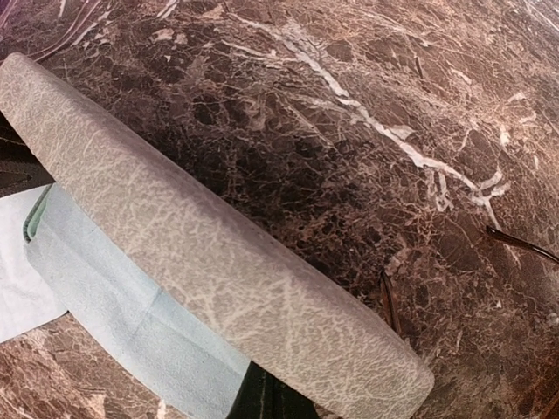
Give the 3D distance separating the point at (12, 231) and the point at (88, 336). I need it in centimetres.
roughly 8.5 centimetres
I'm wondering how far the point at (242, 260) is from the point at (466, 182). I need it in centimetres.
roughly 14.2 centimetres
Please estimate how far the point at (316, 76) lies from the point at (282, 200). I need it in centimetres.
roughly 7.2 centimetres
